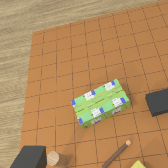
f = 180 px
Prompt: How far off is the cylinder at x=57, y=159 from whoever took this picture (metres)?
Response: About 0.380 m.

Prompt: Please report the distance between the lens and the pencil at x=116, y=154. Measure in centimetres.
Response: 40.1 cm or so.

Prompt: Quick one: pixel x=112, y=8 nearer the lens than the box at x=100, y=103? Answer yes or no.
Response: No.

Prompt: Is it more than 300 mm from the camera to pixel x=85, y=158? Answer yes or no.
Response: Yes.

